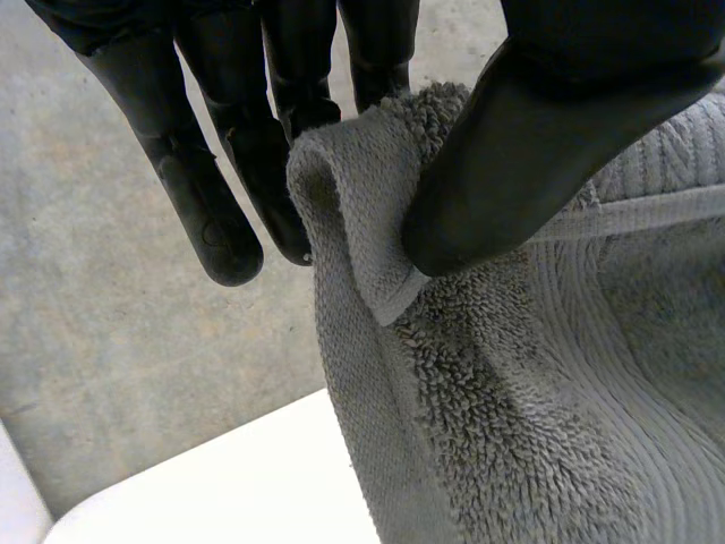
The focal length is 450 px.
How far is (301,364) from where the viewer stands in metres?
0.62

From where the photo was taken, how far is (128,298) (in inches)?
21.63

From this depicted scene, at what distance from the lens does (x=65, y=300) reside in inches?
20.82

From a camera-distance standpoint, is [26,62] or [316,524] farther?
[26,62]

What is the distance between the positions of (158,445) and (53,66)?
47.8 centimetres

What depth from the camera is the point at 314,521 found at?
359 mm

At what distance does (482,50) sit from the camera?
0.68 metres

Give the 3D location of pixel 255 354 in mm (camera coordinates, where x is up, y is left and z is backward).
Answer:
(-106, 146, -602)

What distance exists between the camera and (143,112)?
0.378 ft

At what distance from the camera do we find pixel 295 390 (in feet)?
2.04

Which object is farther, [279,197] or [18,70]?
[18,70]

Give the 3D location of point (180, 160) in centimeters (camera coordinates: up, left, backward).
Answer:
(3.1, 5.0, -12.1)

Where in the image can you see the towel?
(510,431)

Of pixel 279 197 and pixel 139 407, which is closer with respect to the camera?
pixel 279 197

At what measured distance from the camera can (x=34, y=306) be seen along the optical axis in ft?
1.71

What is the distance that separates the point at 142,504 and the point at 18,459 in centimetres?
17.2

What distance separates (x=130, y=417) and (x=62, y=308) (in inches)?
6.20

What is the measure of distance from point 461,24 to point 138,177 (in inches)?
20.29
